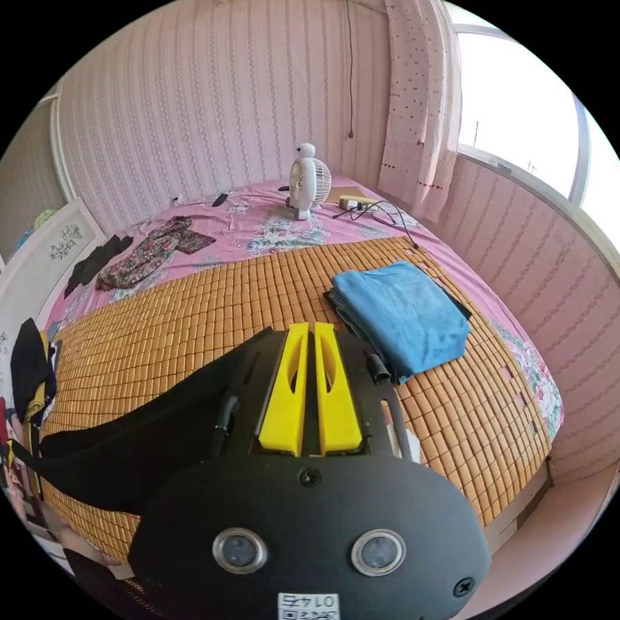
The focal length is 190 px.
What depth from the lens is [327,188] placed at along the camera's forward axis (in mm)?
666

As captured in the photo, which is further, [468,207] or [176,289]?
[468,207]

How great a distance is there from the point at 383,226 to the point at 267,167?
3.306 feet

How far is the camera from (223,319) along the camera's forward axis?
40.8cm

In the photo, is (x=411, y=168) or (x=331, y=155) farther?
(x=331, y=155)

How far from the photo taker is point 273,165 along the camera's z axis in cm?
114.8

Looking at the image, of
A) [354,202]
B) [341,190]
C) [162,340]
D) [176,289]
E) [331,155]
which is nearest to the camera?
[162,340]

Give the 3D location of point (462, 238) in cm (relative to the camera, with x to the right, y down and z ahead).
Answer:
(89.7, -44.1, 90.5)

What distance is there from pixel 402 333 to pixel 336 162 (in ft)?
4.809

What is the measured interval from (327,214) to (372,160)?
1.038 metres

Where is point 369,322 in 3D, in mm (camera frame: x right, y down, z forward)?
(101, 20, 322)

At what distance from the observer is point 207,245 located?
63.5 centimetres

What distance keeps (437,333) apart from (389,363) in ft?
0.415

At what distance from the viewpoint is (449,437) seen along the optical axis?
21.9 cm

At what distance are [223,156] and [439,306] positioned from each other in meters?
1.475

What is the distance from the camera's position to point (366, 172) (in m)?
1.308

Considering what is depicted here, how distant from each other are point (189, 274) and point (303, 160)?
21.62 inches

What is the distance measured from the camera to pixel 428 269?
0.490 m

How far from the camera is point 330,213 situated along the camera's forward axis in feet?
2.457

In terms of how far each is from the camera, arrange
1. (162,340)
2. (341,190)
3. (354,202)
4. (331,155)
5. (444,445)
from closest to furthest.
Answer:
(444,445) → (162,340) → (354,202) → (341,190) → (331,155)

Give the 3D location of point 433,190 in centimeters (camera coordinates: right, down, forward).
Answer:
(78.1, -77.4, 97.3)

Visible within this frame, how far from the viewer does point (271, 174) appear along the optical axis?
1.187 m

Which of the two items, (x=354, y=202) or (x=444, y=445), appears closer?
(x=444, y=445)
